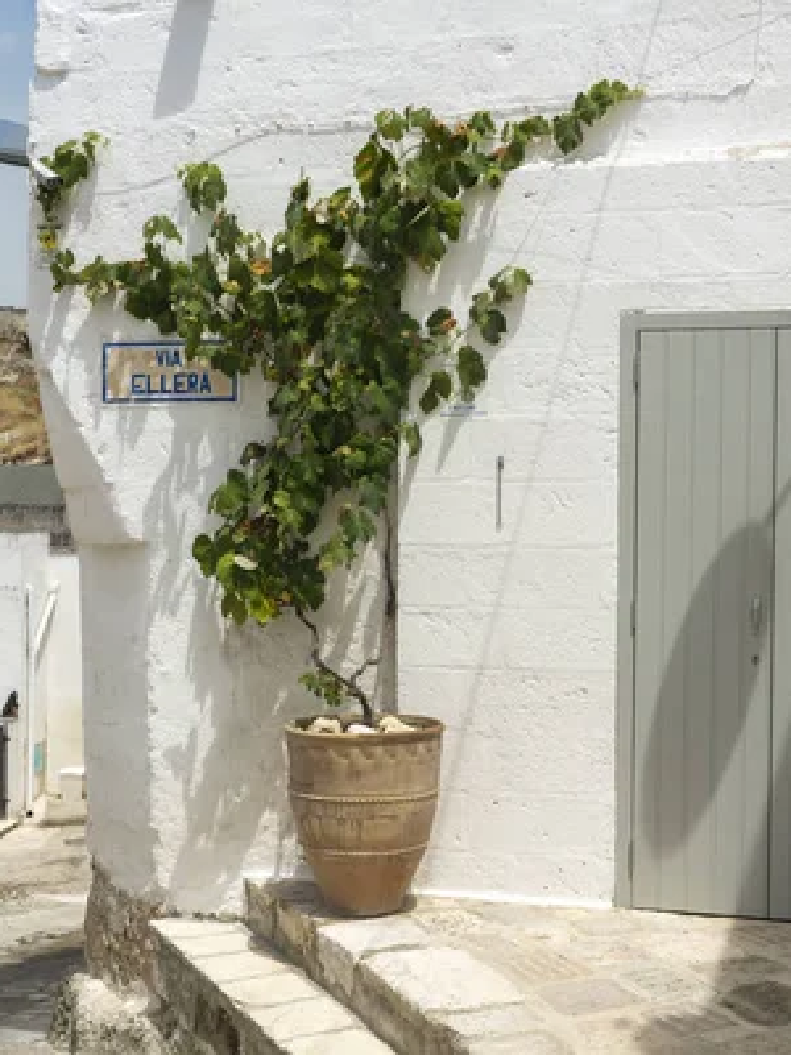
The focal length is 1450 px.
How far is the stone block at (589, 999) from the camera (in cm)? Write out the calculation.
Opposite edges: (547, 1003), (629, 990)
True size: about 22.2 cm
Size in pixels = sqrt((629 - 547)^2 + (1003 - 990)^2) = 83 px
Distance from the camera = focal length * true size / size in pixels = 1450 * 22.2 / 83 = 387.8 cm
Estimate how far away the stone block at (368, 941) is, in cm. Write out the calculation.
Opposite edges: (312, 952), (431, 942)
True size: about 35.7 cm
Size in pixels = sqrt((431 - 312)^2 + (952 - 942)^2) = 119 px
Distance from the camera = focal length * true size / size in pixels = 1450 * 35.7 / 119 = 435.0 cm
